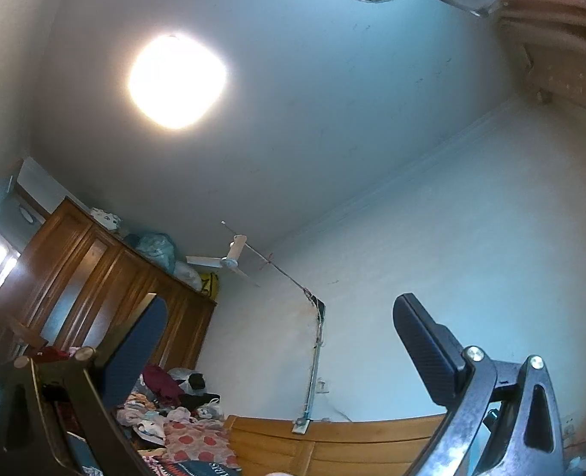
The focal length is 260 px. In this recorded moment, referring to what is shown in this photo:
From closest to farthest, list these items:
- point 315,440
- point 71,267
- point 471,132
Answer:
point 315,440, point 471,132, point 71,267

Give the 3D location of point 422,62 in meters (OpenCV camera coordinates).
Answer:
(0.805, -1.033, 1.188)

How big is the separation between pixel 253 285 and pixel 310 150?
4.593 feet

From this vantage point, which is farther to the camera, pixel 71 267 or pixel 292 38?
pixel 71 267

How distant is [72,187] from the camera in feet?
7.195

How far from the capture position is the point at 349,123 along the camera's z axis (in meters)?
1.567

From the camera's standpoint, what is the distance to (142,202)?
227.7 cm

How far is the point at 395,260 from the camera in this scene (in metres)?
1.439

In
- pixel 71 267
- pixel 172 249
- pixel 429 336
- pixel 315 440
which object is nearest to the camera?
pixel 429 336

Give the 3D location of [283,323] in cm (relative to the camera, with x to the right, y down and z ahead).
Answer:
(-6.2, 62.6, 185.7)

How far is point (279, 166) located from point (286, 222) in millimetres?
589

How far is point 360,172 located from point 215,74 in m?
1.206

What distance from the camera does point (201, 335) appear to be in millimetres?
2650

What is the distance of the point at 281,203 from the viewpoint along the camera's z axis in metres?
2.151

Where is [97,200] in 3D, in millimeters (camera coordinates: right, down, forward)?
(-2157, -393, 2323)

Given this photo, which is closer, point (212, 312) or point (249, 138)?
point (249, 138)

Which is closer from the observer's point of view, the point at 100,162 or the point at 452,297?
the point at 452,297

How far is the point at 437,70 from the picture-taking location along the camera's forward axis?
1.205 m

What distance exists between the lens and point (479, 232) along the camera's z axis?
3.557 ft

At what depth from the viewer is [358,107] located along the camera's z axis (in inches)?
58.01

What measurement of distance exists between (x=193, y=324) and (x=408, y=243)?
7.590 feet

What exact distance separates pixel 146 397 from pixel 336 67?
2.595 metres

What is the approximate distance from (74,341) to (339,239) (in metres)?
2.437
